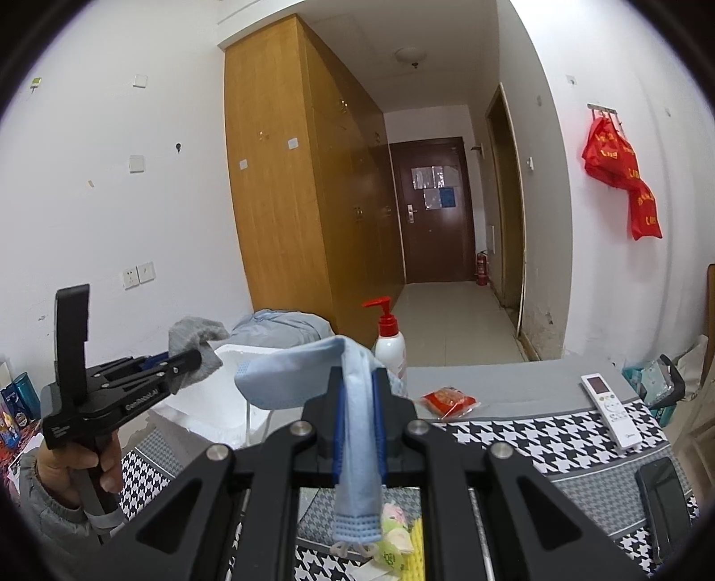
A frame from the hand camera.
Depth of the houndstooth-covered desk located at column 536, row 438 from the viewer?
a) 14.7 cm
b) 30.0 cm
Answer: b
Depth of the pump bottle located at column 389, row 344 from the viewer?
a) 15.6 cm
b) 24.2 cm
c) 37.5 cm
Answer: c
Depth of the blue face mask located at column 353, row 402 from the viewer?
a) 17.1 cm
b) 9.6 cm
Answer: b
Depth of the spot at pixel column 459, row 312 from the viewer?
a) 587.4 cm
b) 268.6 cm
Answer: b
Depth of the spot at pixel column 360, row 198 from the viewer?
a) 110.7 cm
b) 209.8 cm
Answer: b
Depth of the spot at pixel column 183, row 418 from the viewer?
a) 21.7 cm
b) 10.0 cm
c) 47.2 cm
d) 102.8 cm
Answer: a
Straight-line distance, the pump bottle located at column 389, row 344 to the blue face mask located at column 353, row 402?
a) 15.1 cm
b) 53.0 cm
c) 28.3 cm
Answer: c
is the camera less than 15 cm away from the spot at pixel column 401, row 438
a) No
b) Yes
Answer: b
